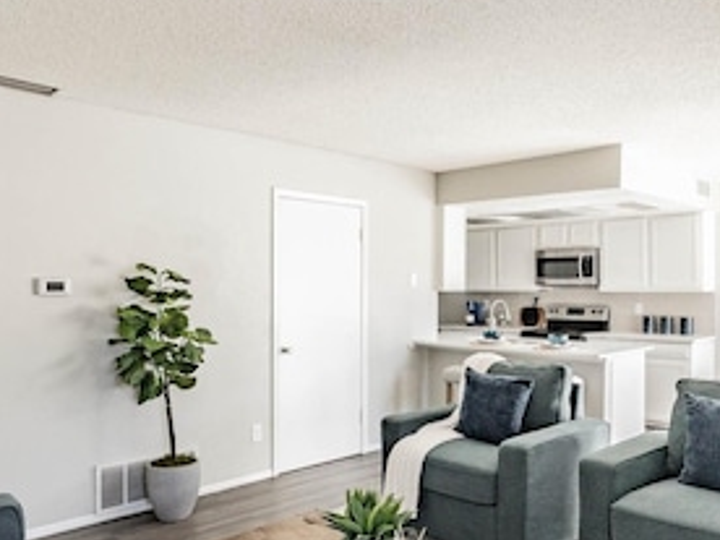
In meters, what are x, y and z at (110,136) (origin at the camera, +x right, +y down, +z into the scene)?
(-1.43, -0.76, 4.24)

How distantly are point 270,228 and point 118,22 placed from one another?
223 cm

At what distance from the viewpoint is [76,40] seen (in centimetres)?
312

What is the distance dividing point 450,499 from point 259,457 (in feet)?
6.30

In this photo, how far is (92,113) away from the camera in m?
4.17

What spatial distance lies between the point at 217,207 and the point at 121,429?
1.53m

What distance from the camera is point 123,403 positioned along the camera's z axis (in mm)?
4249

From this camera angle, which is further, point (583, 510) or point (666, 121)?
point (666, 121)

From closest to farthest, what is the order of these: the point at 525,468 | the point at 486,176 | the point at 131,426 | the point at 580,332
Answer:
the point at 525,468 < the point at 131,426 < the point at 486,176 < the point at 580,332

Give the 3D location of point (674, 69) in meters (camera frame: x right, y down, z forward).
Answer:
(1.51, -0.95, 3.28)

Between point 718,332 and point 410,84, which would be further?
point 718,332

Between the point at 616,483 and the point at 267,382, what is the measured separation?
2.79 metres

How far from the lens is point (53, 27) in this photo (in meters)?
2.98

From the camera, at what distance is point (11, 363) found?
3850 mm

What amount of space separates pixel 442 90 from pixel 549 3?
114cm

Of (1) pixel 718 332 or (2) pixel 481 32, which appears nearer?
(2) pixel 481 32

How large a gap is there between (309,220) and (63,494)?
2.45 m

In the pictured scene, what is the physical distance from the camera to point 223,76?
358 centimetres

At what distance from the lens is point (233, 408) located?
15.6ft

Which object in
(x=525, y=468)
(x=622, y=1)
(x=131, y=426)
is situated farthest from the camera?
(x=131, y=426)

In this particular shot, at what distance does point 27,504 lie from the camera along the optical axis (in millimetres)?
3851

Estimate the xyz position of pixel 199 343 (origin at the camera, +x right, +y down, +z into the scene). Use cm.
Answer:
(-96, 46, 431)

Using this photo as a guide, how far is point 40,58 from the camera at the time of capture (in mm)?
3374
